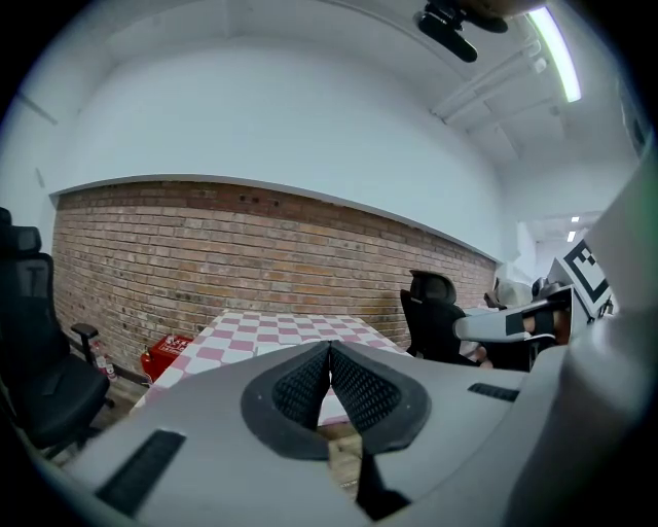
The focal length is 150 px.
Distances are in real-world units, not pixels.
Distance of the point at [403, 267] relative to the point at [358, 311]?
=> Around 481 mm.
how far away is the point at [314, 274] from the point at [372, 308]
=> Around 477 mm.
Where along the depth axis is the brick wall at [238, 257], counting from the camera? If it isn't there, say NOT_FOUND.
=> Around 762 mm.
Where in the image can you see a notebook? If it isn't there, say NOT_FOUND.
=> NOT_FOUND
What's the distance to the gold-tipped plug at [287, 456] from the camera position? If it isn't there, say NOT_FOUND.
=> NOT_FOUND
